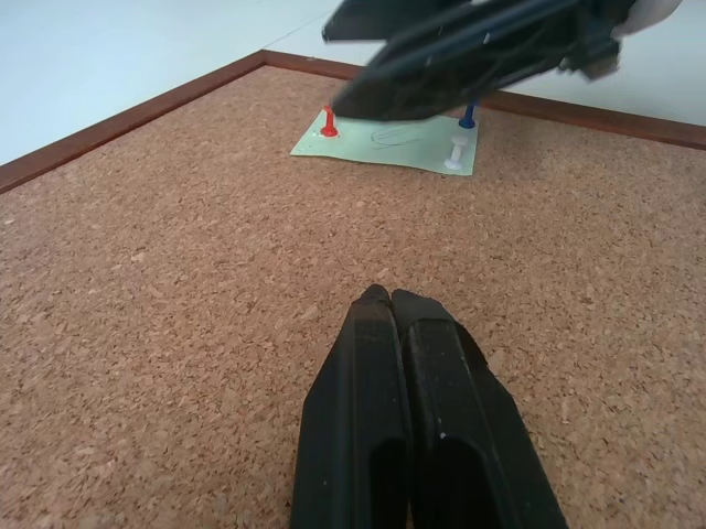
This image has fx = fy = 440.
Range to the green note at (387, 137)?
188 mm
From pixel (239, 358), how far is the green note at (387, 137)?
121 mm
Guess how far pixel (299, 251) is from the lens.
136 mm
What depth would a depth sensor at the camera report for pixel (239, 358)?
107 mm
